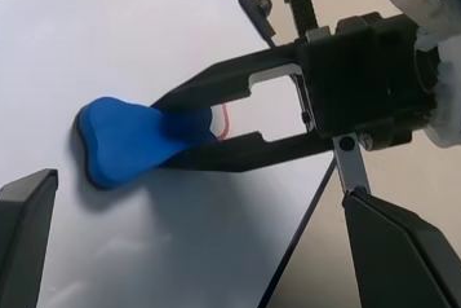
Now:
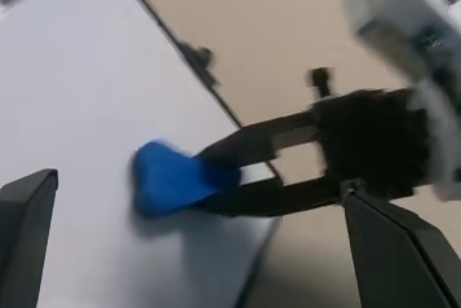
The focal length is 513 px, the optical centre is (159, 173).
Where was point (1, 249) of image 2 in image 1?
on the gripper
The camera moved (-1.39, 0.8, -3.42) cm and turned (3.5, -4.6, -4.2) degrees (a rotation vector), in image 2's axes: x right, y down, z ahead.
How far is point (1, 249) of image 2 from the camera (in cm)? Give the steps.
Match in image 1: it moves with the camera, so can't triangulate
Estimated depth ≈ 8.8 cm
